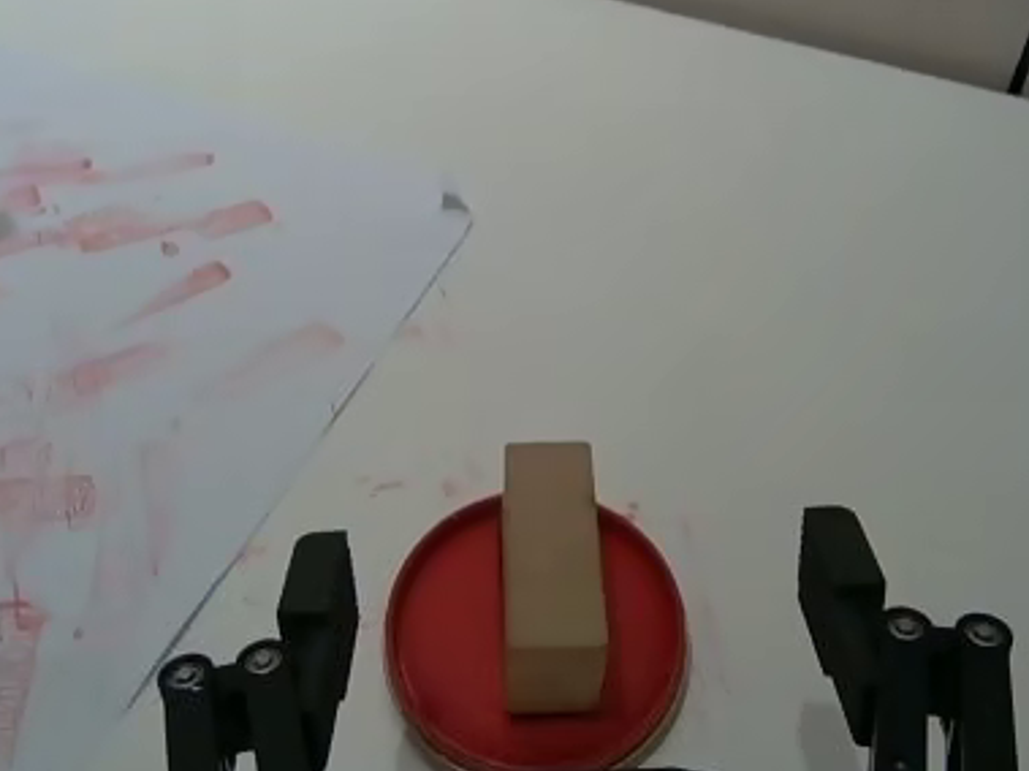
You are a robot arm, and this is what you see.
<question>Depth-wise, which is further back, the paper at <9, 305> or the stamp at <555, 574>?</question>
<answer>The paper</answer>
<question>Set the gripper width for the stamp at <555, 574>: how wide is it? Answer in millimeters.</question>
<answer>20 mm</answer>
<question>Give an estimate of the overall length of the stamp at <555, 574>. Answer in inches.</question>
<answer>2.2 in</answer>
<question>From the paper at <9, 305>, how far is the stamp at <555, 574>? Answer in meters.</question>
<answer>0.189 m</answer>
